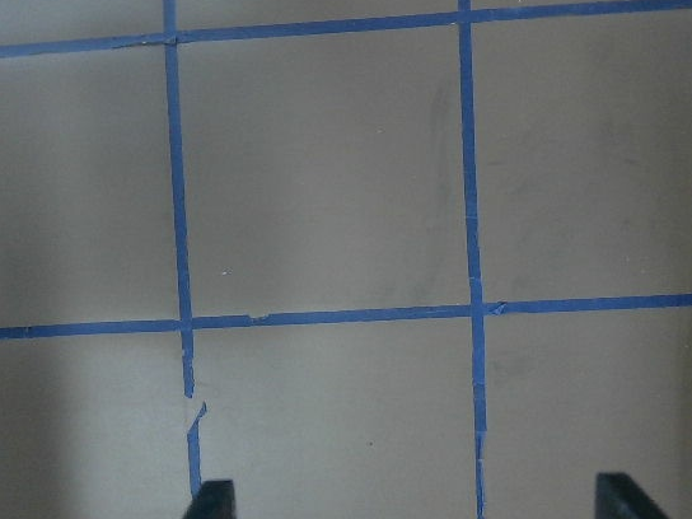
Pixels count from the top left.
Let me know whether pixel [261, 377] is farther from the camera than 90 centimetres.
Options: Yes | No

No

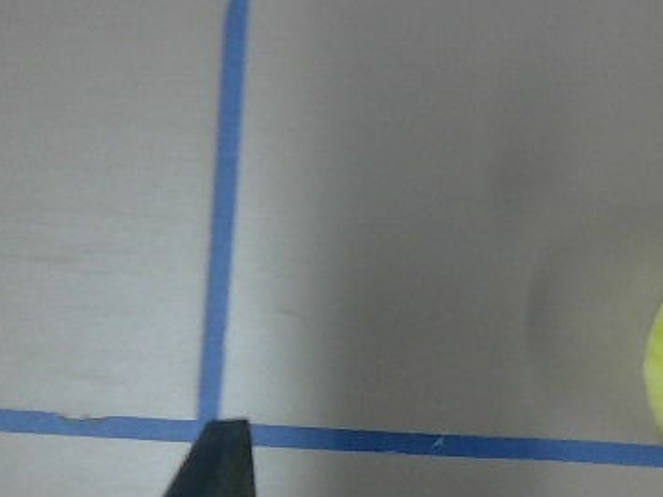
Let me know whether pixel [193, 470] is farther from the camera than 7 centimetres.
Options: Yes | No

Yes

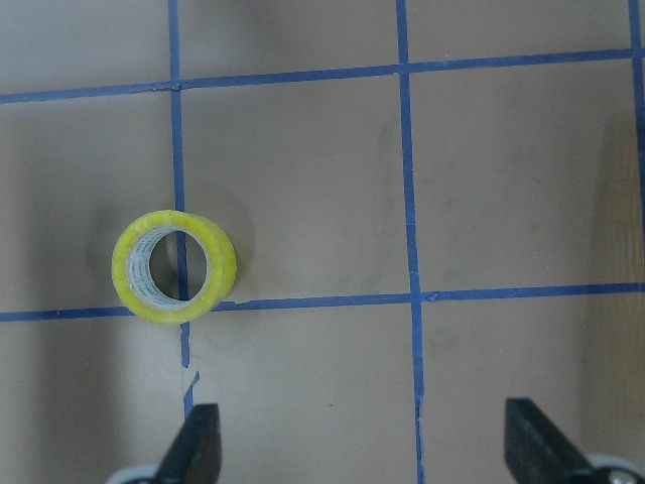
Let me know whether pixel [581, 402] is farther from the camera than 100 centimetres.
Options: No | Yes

No

